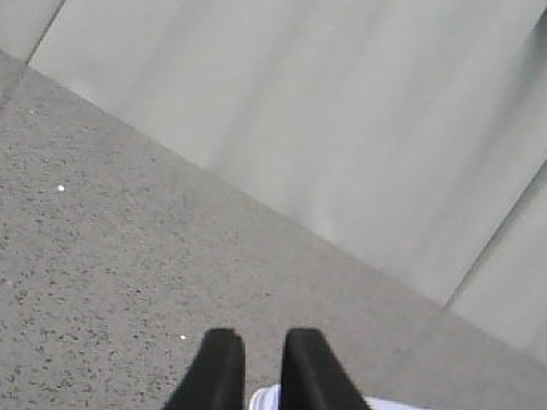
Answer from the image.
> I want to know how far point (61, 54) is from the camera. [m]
0.604 m
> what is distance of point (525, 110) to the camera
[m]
0.634 m
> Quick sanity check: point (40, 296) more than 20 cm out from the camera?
yes
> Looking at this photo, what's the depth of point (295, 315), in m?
0.493 m
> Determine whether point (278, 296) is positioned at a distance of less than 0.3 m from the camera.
no
